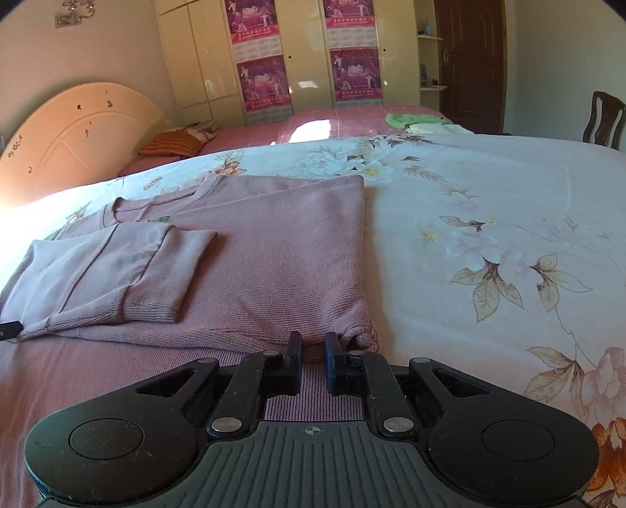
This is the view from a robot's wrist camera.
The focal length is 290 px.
Camera-to-surface at 521,73 range? Reply in plain English.
Looking through the camera, the surface at 521,73 is about 1.89 m away.
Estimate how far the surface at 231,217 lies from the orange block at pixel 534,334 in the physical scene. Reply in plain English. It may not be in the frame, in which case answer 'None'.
None
Locate a green cloth and estimate the distance from the camera (m). It may not be in the frame, in which case answer 'None'.
407,119, 1.27 m
how far away is the surface at 197,63 from the dark door at pixel 470,59
Reply in plain English. It may not be in the frame, in which case answer 'None'.
The direct distance between the dark door at pixel 470,59 and the surface at 197,63 works out to 2.55 m.
Could you tell me how far apart the surface at 463,184 and the surface at 267,327 really are? Reply in plain English.
Between the surface at 463,184 and the surface at 267,327, the distance is 0.24 m.
